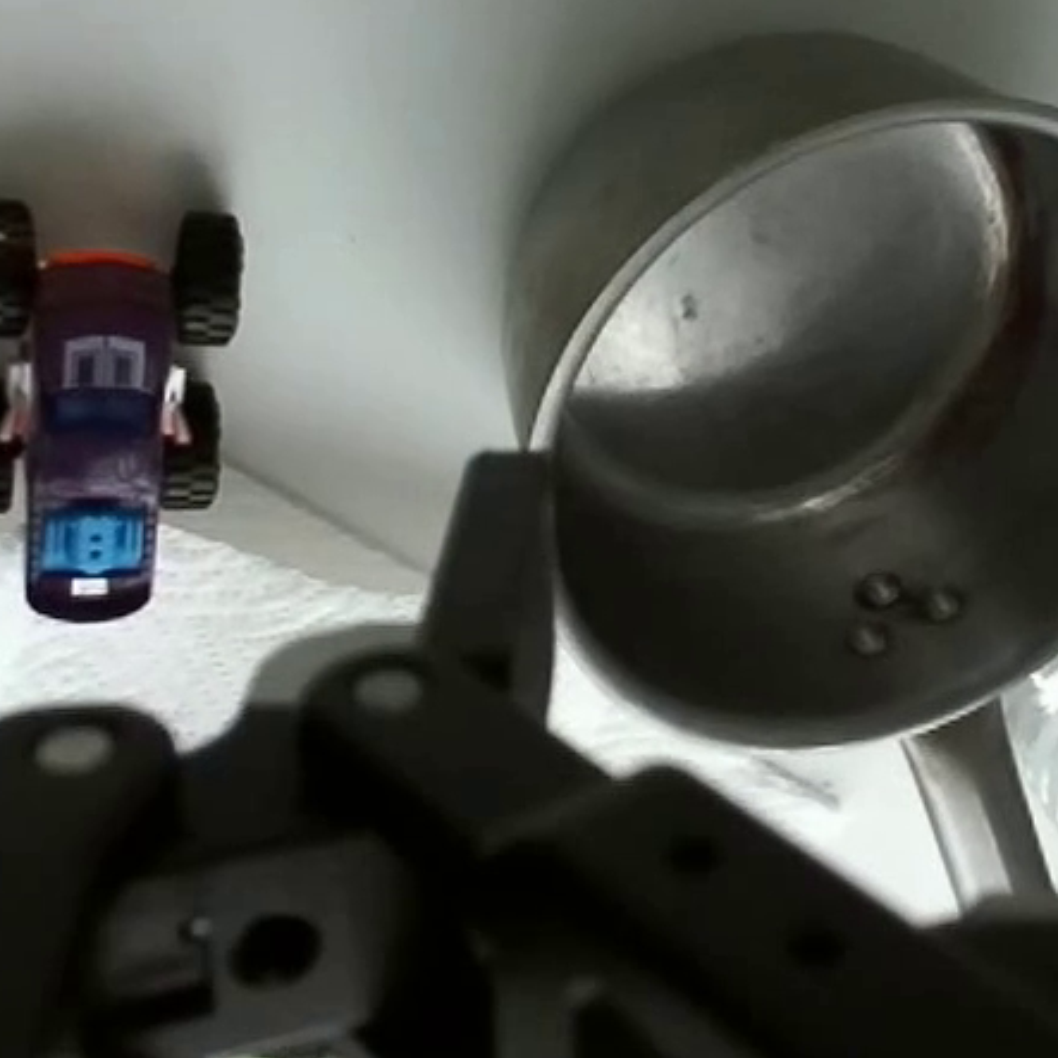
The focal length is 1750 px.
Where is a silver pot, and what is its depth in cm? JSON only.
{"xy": [865, 297], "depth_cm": 42.9}
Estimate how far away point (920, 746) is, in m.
0.494
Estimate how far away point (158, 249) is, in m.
0.372
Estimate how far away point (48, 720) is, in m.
0.107
